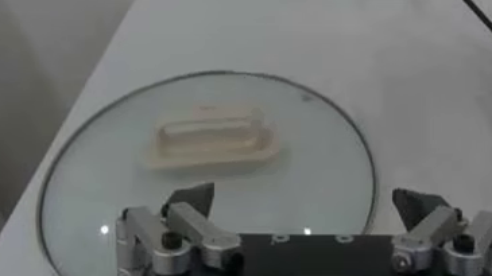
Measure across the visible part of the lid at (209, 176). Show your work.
True size ≈ 28.1 cm
Edges: (40, 245), (350, 120)
Size in pixels = √((350 - 40)² + (245 - 120)²) = 334 px
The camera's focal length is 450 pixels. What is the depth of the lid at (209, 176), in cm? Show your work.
Depth = focal length × true size / size in pixels = 450 × 28.1 / 334 = 37.9 cm
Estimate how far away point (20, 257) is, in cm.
32.8
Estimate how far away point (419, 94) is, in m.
0.47
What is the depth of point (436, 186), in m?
0.38
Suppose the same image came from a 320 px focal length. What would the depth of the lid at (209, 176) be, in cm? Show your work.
Depth = focal length × true size / size in pixels = 320 × 28.1 / 334 = 26.9 cm
